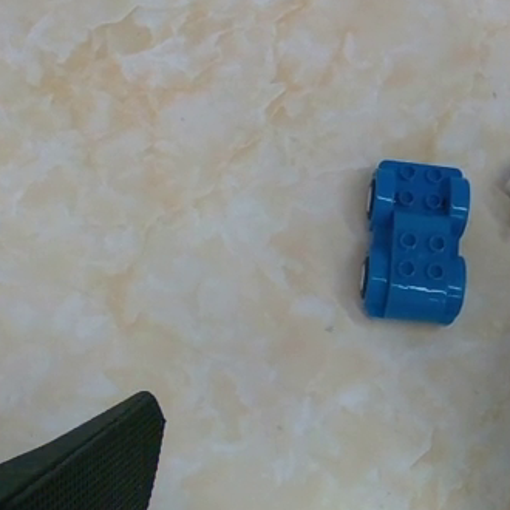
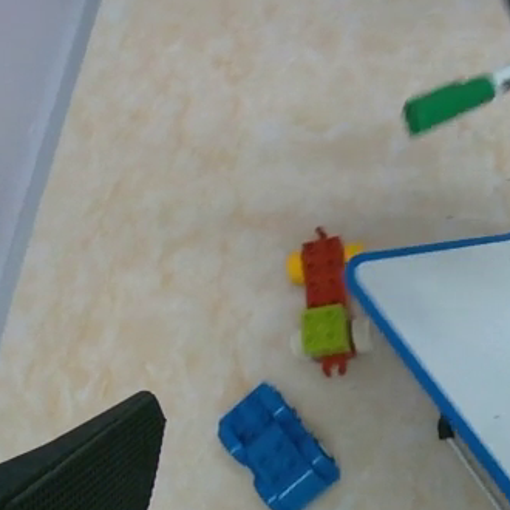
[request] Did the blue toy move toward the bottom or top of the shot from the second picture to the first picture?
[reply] Top.
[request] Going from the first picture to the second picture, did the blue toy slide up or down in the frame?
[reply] Down.
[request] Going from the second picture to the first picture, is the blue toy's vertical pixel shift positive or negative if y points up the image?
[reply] Positive.
